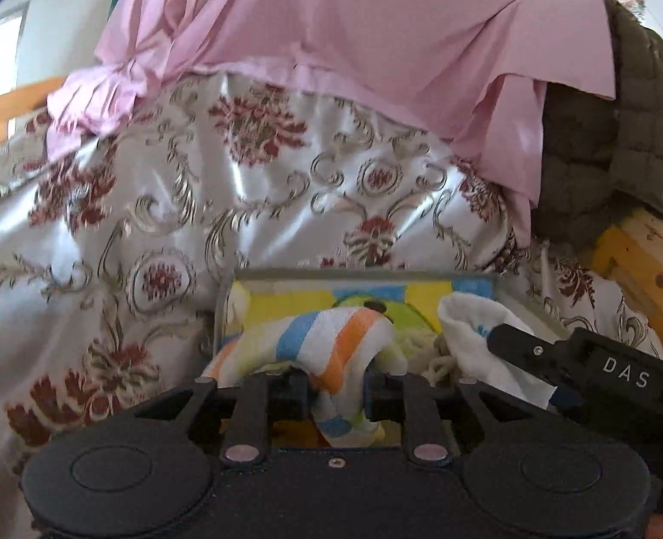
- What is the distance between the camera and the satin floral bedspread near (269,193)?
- 38.0 centimetres
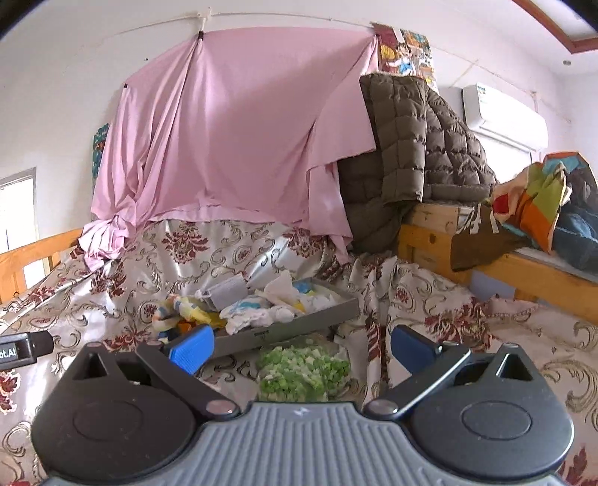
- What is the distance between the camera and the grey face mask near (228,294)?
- 50.4 centimetres
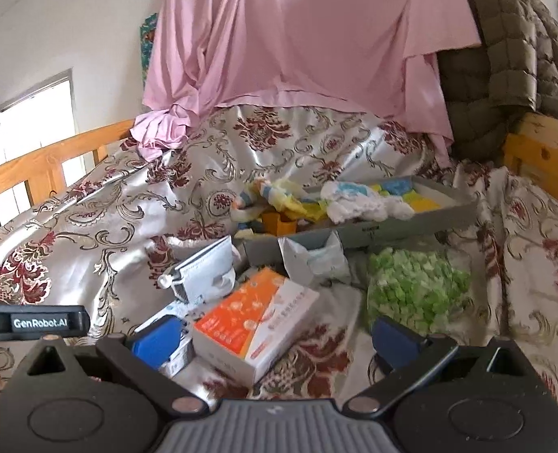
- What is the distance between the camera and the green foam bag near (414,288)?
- 30.0 centimetres
